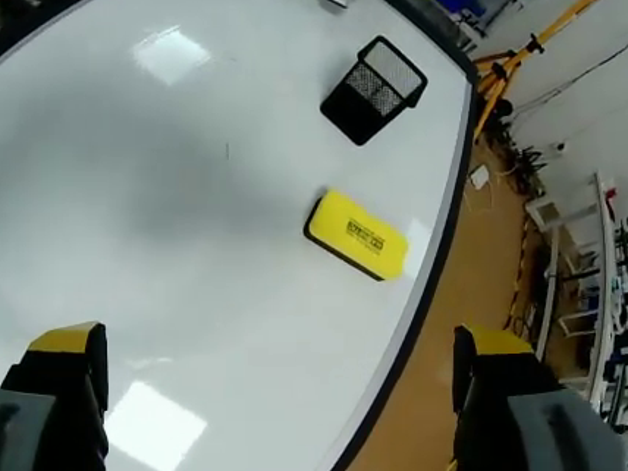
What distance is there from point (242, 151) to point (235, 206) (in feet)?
0.193

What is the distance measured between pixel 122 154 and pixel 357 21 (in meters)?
0.453

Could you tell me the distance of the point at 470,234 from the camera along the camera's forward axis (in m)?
1.680

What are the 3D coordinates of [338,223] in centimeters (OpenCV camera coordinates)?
(2.3, -1.1, 29.5)

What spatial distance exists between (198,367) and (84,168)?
20.6 cm

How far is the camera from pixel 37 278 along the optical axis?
0.598ft

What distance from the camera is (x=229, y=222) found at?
275 millimetres

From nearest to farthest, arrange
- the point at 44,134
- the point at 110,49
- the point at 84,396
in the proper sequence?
1. the point at 84,396
2. the point at 44,134
3. the point at 110,49

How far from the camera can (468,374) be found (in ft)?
0.245

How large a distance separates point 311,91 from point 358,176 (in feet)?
0.401

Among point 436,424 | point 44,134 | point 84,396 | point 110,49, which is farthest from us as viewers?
point 436,424

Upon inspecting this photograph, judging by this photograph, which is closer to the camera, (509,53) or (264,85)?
(264,85)

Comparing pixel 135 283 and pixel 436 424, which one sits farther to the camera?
pixel 436 424

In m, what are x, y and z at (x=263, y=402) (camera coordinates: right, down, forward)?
(-0.041, 0.154, 0.250)

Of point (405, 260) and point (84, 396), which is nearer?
point (84, 396)

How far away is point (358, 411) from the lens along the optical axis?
0.943ft

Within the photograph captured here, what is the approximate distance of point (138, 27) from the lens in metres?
0.268

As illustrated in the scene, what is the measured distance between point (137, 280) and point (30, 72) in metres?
0.273

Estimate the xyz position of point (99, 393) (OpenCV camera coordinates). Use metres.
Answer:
(-0.056, 0.047, 0.062)

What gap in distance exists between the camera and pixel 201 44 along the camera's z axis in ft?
0.991

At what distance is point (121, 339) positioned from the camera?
20.9 centimetres

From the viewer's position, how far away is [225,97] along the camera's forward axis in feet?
0.987

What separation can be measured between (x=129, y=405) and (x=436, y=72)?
2.252 feet
